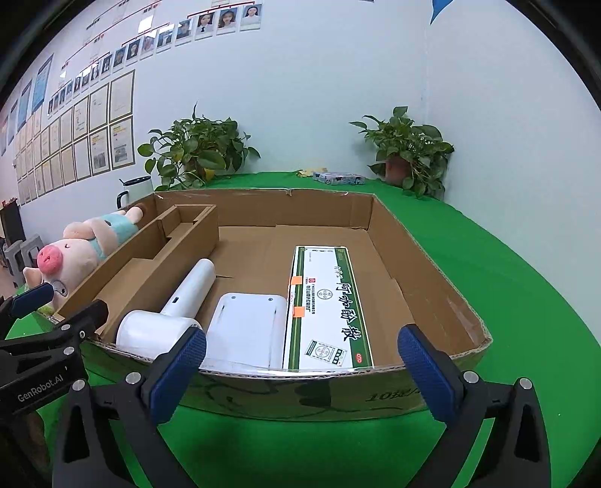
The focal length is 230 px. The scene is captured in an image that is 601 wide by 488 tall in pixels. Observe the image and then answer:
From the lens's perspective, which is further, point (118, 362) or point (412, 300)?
point (412, 300)

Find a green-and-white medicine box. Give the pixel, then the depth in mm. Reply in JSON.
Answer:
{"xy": [327, 308], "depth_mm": 185}

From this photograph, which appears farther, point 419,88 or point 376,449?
point 419,88

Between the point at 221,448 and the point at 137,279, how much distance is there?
0.178 m

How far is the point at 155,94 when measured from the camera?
844 mm

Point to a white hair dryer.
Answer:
(177, 312)

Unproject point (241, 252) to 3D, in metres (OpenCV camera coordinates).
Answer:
(-0.091, -0.013, 0.343)

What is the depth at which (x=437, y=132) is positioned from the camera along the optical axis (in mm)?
772

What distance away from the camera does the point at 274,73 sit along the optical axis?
0.840 meters

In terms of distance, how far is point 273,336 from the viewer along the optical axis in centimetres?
17.4

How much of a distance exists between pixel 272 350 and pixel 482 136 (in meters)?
0.881

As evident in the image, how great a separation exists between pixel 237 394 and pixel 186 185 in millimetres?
895

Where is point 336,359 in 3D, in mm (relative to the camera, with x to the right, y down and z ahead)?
(23, 67, 146)

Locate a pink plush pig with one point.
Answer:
(75, 252)

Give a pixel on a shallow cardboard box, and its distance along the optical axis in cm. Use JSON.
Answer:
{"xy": [443, 300], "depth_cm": 17.3}

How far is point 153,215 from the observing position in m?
0.406

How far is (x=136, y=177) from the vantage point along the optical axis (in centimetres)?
108.0

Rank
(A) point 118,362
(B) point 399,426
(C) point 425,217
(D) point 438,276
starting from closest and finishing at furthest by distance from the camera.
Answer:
(A) point 118,362
(B) point 399,426
(D) point 438,276
(C) point 425,217

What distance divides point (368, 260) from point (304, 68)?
3.444ft

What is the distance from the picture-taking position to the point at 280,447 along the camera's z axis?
4.75 inches

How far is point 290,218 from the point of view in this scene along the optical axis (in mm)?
424
